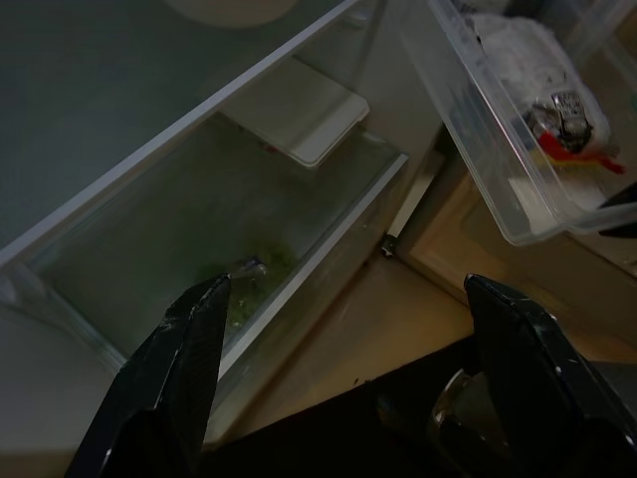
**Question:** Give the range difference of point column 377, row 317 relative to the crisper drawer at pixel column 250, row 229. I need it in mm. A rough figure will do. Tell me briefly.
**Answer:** 291 mm farther.

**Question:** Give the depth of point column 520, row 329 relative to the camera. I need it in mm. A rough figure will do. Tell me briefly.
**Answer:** Roughly 83 mm from the viewpoint.

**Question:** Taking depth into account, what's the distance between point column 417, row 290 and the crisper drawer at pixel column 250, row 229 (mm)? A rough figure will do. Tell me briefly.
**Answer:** I'd say 473 mm.

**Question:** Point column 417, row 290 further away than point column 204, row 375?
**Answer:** Yes

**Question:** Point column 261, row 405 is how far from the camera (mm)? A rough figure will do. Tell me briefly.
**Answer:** That's 786 mm.

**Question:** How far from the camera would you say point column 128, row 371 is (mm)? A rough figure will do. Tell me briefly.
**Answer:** I'd say 72 mm.

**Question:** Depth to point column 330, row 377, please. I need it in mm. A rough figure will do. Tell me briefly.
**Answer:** Approximately 820 mm.

